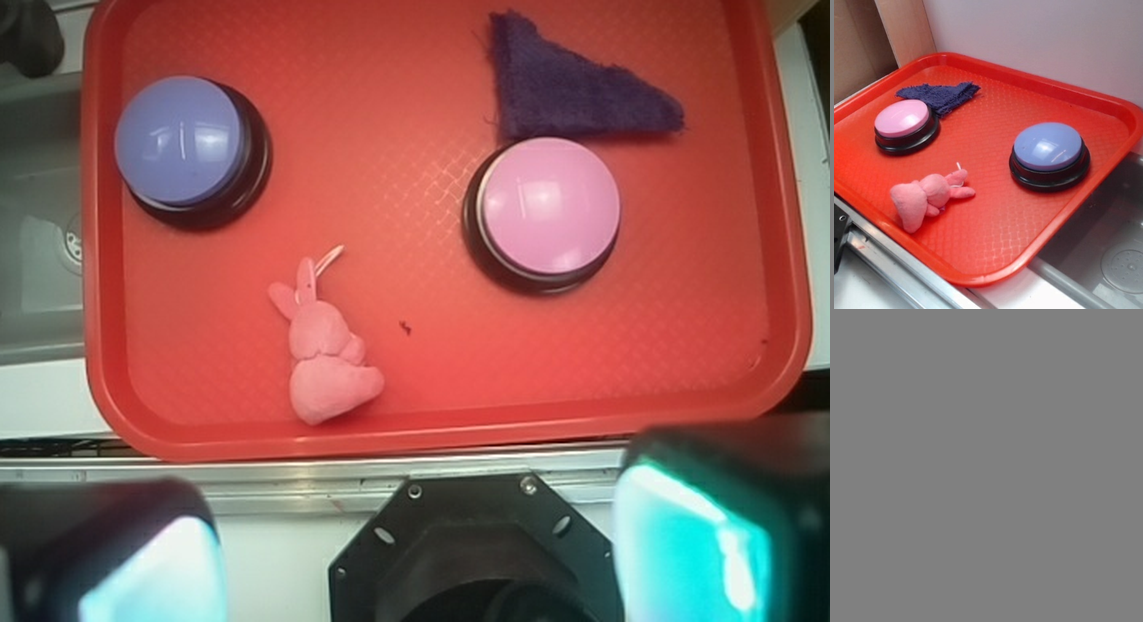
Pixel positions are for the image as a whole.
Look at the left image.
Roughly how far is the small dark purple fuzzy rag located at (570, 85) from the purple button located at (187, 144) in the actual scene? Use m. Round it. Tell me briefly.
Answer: Roughly 0.24 metres.
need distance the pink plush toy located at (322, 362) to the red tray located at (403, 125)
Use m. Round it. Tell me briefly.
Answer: roughly 0.16 metres
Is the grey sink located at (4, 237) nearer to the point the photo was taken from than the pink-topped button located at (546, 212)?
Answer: No
